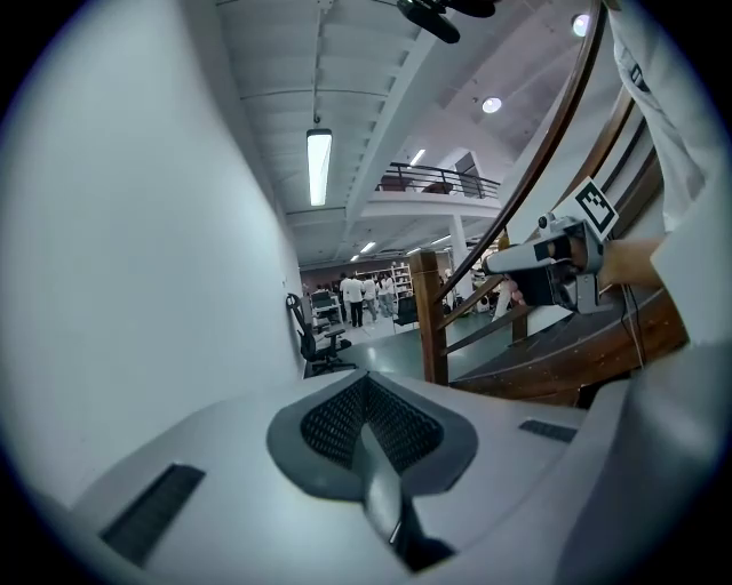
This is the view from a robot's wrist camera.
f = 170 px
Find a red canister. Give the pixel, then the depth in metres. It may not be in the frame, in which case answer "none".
none
distance the spot at [273, 361] and the spot at [329, 245]
Measure in metres.
4.01 meters
